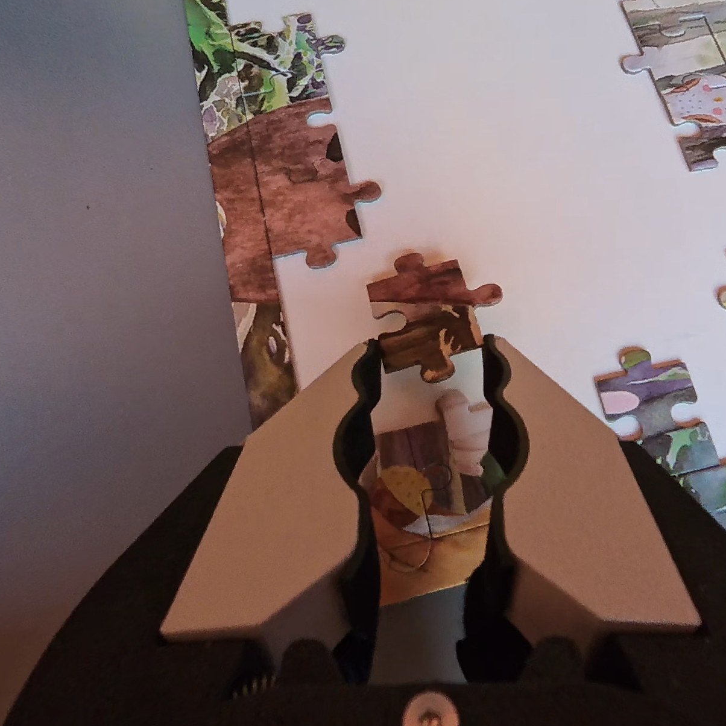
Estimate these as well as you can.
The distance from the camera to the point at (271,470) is 3.6 inches.
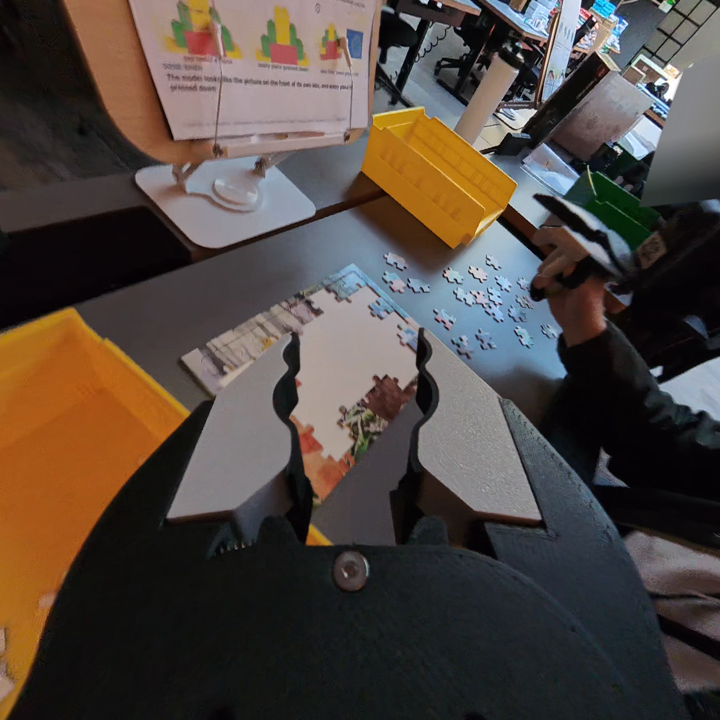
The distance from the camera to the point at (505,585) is 1.9 inches.
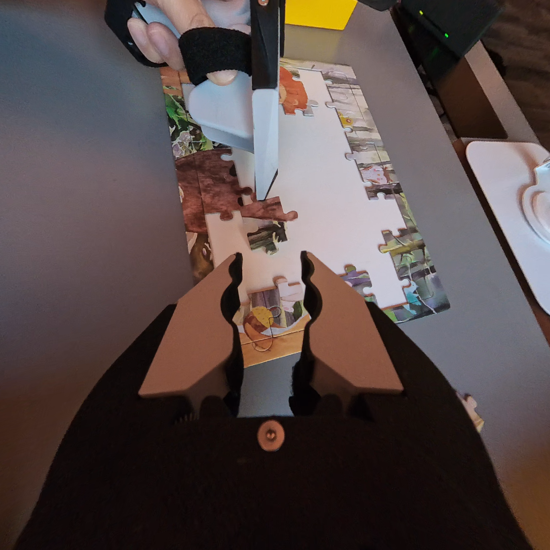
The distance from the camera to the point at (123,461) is 1.8 inches.
